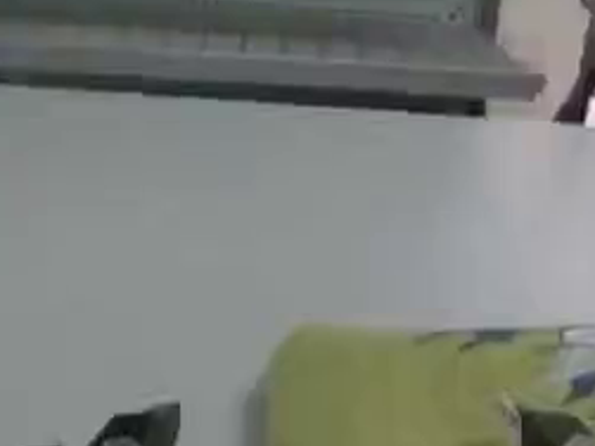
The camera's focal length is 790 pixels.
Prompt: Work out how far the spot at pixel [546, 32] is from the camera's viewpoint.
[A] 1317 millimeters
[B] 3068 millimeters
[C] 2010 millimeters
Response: A

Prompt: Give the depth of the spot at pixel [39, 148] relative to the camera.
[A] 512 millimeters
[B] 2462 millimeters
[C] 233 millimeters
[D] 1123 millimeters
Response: A

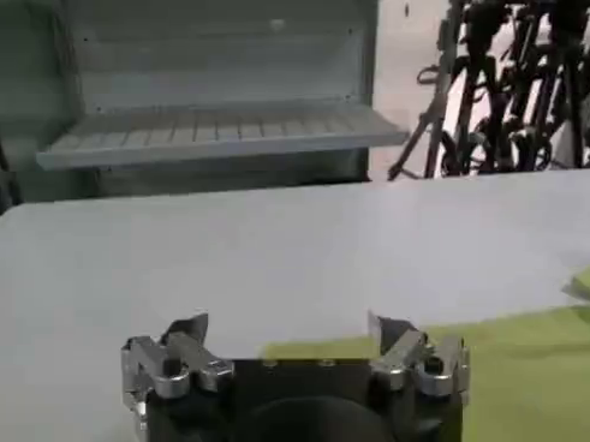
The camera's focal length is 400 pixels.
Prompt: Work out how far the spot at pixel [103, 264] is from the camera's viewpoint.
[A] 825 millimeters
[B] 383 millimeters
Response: B

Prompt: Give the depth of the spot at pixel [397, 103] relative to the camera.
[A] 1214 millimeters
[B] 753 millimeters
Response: A

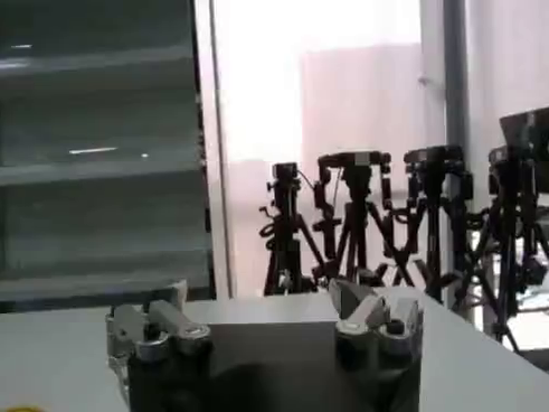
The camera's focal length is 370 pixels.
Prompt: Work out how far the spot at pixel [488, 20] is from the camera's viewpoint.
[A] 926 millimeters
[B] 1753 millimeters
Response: B

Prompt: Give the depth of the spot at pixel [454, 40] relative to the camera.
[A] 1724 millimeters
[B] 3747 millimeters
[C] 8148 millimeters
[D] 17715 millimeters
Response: A

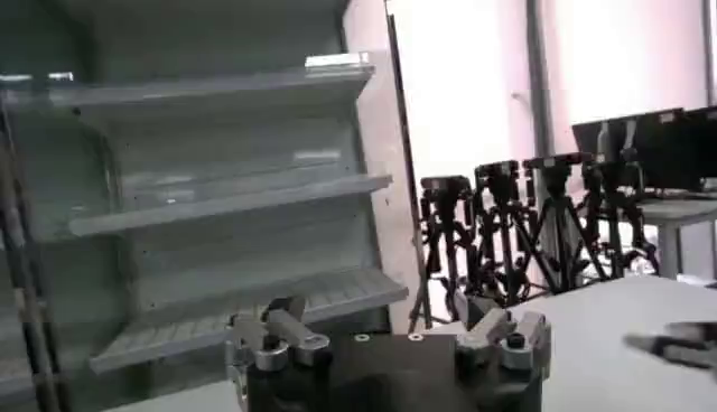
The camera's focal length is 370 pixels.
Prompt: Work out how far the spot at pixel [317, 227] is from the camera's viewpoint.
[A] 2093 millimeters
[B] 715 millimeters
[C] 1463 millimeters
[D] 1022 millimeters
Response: C

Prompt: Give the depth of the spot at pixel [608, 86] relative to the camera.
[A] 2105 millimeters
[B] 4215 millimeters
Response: A

